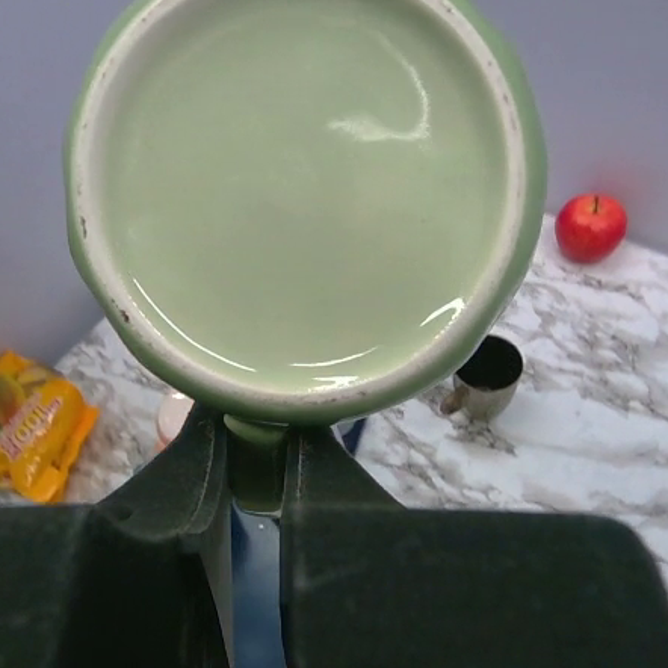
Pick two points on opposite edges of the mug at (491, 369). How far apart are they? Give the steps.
Real size ≈ 8.7 cm
Endpoints: (470, 415), (506, 339)
Size in the image = √((506 - 470)² + (415 - 339)²) = 84 px
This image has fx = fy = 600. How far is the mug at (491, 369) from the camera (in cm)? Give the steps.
Depth = focal length × real size / size in the image = 600 × 8.7 / 84 = 62.1 cm
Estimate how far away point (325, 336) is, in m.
0.098
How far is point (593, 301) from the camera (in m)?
0.695
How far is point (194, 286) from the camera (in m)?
0.097
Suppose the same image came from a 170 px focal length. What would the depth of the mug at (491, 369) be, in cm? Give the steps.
Depth = focal length × real size / size in the image = 170 × 8.7 / 84 = 17.6 cm
